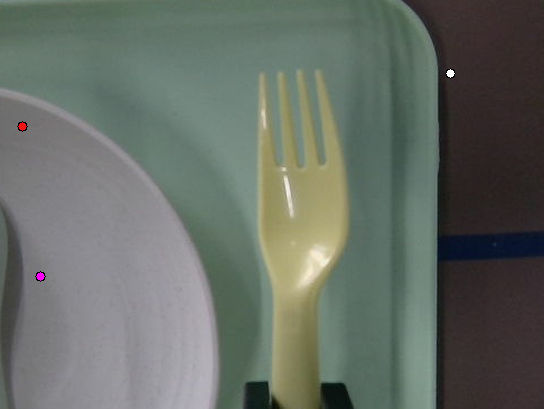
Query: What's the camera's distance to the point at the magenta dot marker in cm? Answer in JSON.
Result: {"value_cm": 21}
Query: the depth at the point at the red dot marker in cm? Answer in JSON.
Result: {"value_cm": 20}
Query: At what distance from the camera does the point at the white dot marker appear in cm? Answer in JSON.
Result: {"value_cm": 21}
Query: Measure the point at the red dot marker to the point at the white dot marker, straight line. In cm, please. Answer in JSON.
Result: {"value_cm": 17}
